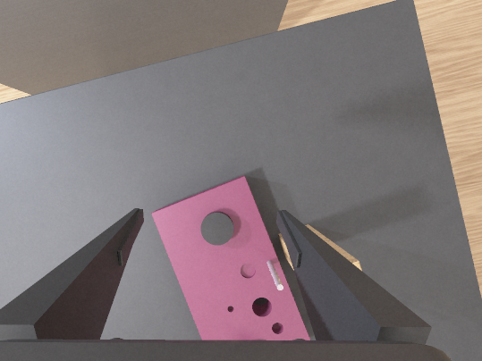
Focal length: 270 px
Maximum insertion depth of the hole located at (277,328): 0.9 centimeters
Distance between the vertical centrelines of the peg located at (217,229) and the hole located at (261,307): 9.8 centimeters
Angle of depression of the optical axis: 86°
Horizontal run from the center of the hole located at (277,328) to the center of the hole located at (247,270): 6.9 centimeters
